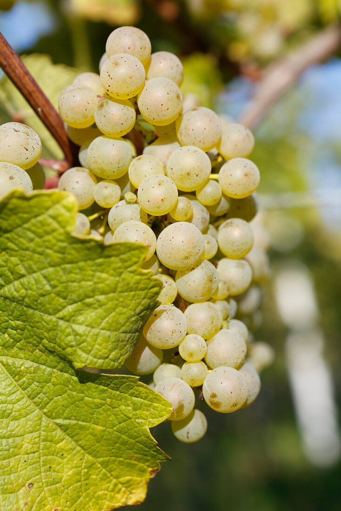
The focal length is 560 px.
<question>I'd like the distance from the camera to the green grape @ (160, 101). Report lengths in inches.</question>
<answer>6.8 in</answer>
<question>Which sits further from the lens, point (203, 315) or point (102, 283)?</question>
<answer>point (203, 315)</answer>
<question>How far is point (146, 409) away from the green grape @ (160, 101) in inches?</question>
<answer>3.6 in</answer>
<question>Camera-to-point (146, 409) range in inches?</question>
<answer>6.5 in</answer>
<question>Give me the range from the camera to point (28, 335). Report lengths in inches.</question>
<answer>6.3 in</answer>
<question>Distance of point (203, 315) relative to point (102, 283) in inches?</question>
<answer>1.6 in</answer>
